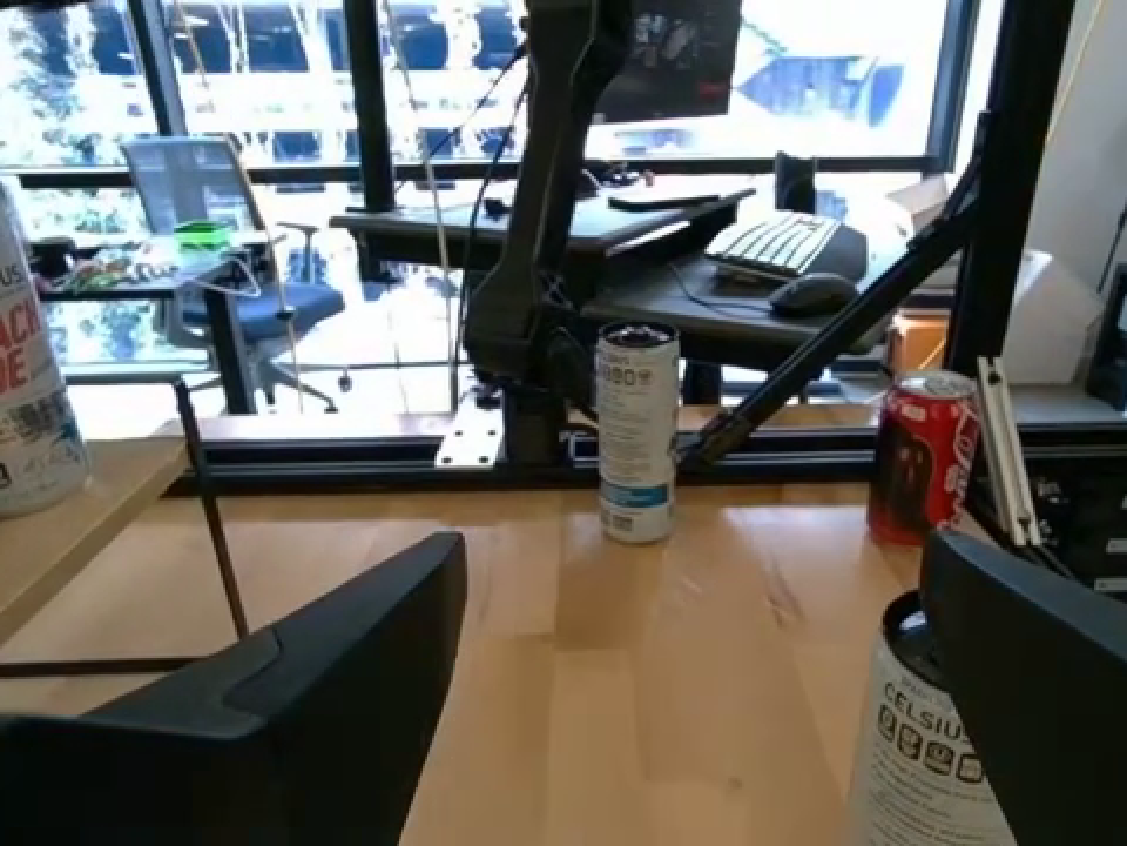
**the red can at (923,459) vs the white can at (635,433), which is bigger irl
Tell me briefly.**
Going with the white can.

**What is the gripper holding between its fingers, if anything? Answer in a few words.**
Nothing

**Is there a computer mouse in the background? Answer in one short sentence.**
Yes, there is a computer mouse next to a keyboard.

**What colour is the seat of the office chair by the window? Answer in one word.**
Blue

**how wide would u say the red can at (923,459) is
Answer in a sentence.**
That'd be about 6.2 centimeters.

